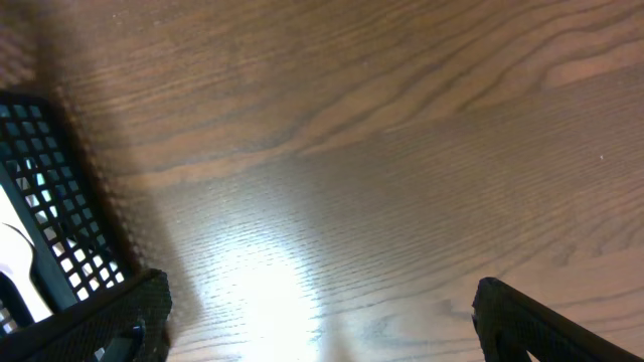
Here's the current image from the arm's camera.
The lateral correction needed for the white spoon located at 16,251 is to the left.
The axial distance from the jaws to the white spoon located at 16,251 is 0.158m.
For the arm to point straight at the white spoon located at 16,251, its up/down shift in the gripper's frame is 0.104m down.
